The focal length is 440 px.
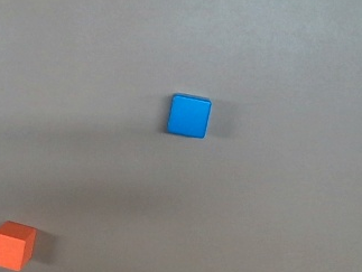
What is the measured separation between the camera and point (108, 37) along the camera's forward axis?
0.595 meters

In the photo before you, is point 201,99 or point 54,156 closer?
point 201,99

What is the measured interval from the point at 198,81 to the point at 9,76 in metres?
0.269

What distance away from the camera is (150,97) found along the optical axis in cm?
60.6

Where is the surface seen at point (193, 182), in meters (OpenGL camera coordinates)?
(0.017, -0.066, -0.624)

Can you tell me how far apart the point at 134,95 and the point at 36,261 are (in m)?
0.300

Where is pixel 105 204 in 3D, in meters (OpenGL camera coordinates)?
(-0.111, -0.101, -0.633)

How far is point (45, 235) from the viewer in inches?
25.32

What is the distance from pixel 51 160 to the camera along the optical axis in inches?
24.58

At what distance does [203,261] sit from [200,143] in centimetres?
17.8

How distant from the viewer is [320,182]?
2.031ft

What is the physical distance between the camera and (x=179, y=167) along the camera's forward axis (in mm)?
621

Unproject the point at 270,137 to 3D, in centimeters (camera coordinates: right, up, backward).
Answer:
(12.3, -0.3, -61.1)

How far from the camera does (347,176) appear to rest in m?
0.617

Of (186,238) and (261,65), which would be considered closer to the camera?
(261,65)

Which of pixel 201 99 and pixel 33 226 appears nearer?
pixel 201 99

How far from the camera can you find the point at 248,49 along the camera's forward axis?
1.945 ft

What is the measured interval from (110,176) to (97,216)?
6.6cm

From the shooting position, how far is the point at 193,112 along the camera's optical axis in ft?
1.841

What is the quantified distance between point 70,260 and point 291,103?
39.8 cm

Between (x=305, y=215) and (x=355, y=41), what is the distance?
246 millimetres
